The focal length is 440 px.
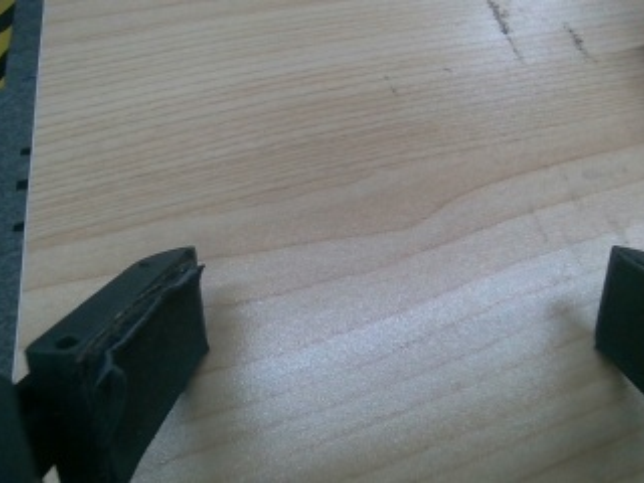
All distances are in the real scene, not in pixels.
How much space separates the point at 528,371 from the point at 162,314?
7.6cm

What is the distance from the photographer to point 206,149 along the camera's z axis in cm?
12.7

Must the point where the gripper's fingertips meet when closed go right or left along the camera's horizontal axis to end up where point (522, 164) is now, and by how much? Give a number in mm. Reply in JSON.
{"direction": "right", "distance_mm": 37}

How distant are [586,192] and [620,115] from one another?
0.031m

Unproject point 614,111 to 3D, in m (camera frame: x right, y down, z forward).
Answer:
(0.086, -0.038, 0.122)

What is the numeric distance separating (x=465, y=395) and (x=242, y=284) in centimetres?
5.7

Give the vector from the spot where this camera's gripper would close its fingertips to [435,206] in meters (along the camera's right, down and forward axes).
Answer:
(0.012, -0.017, 0.000)

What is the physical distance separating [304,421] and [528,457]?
0.047m

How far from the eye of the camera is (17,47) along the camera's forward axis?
3.498 feet

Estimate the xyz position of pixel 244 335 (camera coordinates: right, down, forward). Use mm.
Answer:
(-18, 22, 102)

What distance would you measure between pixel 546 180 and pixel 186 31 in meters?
0.124

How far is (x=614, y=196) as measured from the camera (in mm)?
109

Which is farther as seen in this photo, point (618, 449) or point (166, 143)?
point (166, 143)

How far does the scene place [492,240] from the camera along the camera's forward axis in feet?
0.351

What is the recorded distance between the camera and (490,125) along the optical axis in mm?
123

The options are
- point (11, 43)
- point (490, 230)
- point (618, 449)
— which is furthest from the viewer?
point (11, 43)

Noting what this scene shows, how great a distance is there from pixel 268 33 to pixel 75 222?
8.4cm

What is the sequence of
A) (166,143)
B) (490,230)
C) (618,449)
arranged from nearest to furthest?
(618,449)
(490,230)
(166,143)

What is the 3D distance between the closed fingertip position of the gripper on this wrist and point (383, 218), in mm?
14

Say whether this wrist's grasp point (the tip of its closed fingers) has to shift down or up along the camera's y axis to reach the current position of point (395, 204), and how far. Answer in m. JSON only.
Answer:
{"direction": "up", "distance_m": 0.017}

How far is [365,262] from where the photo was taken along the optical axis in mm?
108

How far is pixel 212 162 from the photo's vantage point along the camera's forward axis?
125mm

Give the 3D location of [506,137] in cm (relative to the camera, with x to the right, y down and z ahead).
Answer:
(5.2, -2.9, 12.0)

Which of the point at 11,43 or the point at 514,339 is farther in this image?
the point at 11,43

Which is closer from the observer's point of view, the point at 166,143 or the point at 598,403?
the point at 598,403

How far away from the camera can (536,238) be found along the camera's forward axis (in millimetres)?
106

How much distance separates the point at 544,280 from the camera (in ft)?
0.333
